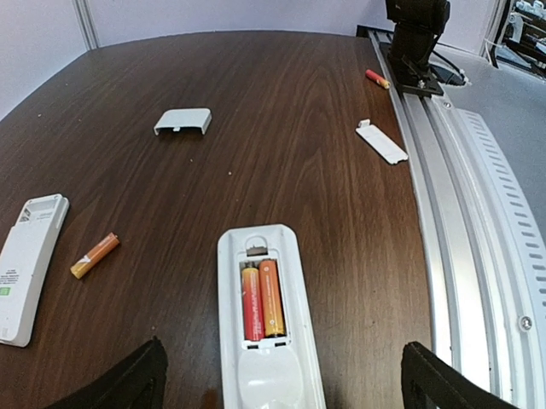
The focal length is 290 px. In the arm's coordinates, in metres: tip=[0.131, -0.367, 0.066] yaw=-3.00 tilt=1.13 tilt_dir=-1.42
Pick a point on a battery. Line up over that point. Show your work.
Battery: pixel (274, 321)
Spot straight below the gripper: (285, 374)
Offset right in the image ≈ -0.005 m
Offset up in the image ≈ 0.028 m
Image right, in the arm's axes = (cos(yaw), sin(yaw)) = (cos(-3.00), sin(-3.00)) = (-0.990, -0.141)
Image up, in the arm's axes = (-sin(yaw), cos(yaw)) = (0.141, -0.990)
Move = offset right × image right + offset up × image up = -0.005 × (-0.990, -0.141) + 0.028 × (0.141, -0.990) = (0.009, -0.027) m
New position = tip + move = (0.131, -0.367) + (0.009, -0.027) = (0.140, -0.394) m
Length of the move = √(0.009² + (-0.027)²) = 0.028 m
Lined up before the move (within 0.02 m)? 0.028 ≥ 0.02, so no
